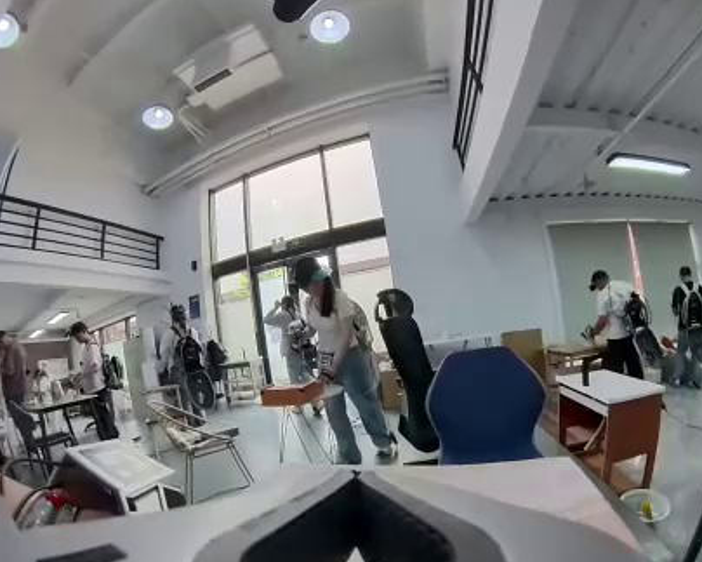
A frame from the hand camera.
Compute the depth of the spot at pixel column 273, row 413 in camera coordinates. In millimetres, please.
That's 3172 millimetres.
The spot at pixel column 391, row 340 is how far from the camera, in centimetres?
Looks like 124.1 centimetres.
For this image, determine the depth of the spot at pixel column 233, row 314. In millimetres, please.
Approximately 4586 millimetres.
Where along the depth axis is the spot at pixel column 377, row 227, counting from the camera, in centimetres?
417.9 centimetres, roughly.
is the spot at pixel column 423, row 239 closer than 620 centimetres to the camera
yep
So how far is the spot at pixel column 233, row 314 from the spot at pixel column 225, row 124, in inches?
I get 143.9 inches.
